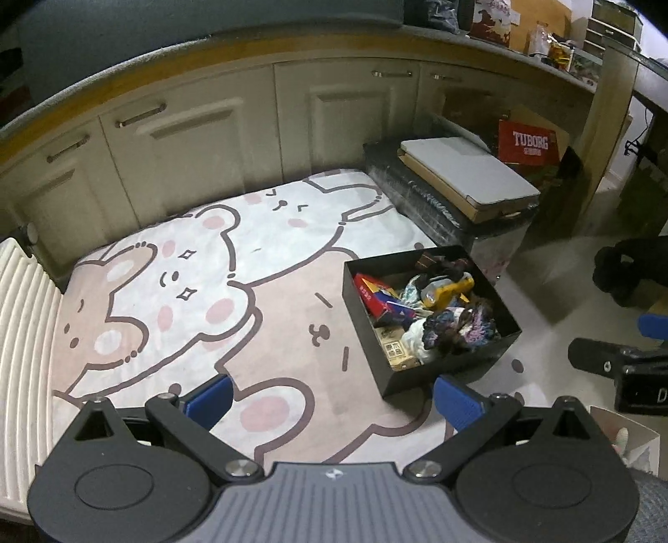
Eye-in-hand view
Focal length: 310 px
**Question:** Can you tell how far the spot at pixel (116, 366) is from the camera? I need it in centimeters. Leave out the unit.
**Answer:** 39.1

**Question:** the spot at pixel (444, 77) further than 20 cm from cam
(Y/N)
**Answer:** Y.

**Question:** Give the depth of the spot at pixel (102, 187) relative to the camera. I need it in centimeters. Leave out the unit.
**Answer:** 48.2

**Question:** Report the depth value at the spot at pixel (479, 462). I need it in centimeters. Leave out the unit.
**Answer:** 5.6

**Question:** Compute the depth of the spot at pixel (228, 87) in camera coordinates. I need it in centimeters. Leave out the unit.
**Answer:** 46.4

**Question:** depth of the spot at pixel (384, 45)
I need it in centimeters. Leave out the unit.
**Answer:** 47.8

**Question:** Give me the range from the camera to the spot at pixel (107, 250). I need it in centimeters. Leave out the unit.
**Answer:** 54.8

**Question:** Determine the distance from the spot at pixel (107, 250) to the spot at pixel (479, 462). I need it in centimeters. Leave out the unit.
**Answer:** 73.9

